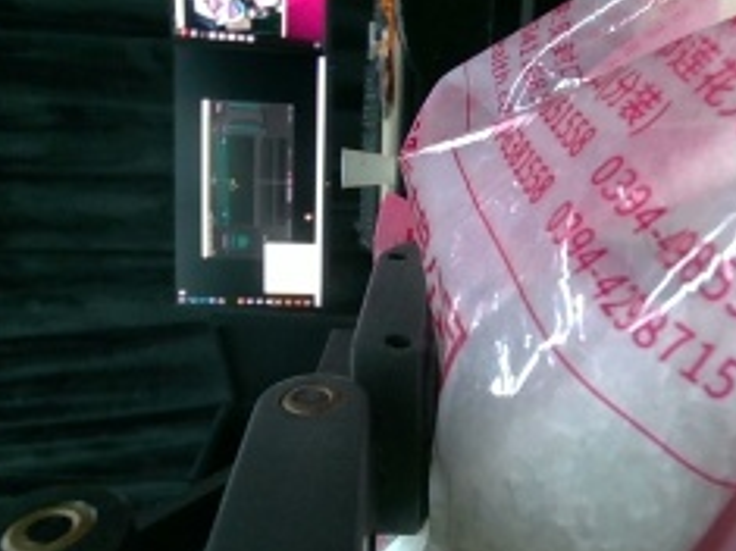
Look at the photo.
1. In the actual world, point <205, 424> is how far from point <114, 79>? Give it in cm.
112.6 centimetres
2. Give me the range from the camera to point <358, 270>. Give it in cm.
195.1 centimetres
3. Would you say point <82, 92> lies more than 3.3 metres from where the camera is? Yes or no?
no
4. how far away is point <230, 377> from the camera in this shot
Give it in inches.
89.0 inches
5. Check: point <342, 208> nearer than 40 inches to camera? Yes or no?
no
